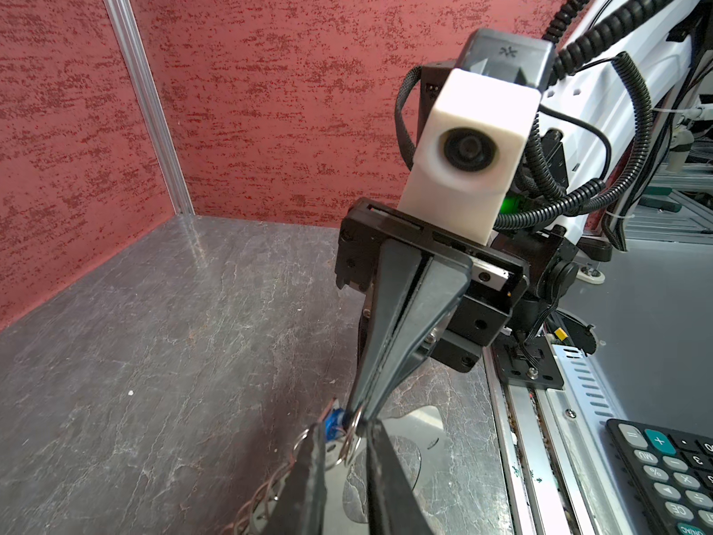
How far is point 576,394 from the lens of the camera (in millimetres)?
358

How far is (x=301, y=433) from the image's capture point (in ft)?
1.055

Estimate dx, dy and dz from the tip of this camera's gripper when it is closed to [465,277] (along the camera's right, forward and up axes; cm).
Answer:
(5.4, 4.9, 4.5)

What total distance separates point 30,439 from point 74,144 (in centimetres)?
48.5

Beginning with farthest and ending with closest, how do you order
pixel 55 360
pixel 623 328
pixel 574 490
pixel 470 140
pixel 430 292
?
1. pixel 623 328
2. pixel 55 360
3. pixel 574 490
4. pixel 430 292
5. pixel 470 140

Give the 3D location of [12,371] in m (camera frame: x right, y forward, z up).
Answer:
(-0.457, 0.383, -0.129)

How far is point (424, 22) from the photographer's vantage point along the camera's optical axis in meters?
0.534

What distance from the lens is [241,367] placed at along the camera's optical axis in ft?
1.280

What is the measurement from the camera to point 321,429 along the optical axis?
8.9 cm

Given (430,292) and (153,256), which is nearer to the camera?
(430,292)

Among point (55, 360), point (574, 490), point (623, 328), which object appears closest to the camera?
point (574, 490)

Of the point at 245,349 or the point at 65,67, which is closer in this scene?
the point at 245,349

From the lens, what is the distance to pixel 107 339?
0.427 m

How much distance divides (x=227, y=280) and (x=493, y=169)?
0.521m

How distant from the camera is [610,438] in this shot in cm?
31.7

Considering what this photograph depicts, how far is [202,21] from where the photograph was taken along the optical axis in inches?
23.33

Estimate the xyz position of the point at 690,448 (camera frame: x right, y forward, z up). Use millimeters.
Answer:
(310, 292, -158)

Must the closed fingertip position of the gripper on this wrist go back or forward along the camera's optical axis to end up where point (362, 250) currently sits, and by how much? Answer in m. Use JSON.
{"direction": "forward", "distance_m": 0.076}

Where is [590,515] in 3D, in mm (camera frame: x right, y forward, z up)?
(201, 267, -200)

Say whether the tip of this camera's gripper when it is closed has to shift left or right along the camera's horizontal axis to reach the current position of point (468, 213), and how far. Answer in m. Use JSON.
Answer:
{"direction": "right", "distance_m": 0.058}

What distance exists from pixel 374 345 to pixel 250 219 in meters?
0.763

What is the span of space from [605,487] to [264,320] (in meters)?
0.424

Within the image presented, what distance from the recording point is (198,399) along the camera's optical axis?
0.353 meters

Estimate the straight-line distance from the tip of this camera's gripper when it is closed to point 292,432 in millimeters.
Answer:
264

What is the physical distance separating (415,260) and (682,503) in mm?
314

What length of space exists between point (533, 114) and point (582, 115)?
0.844ft

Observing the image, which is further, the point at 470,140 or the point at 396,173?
the point at 396,173
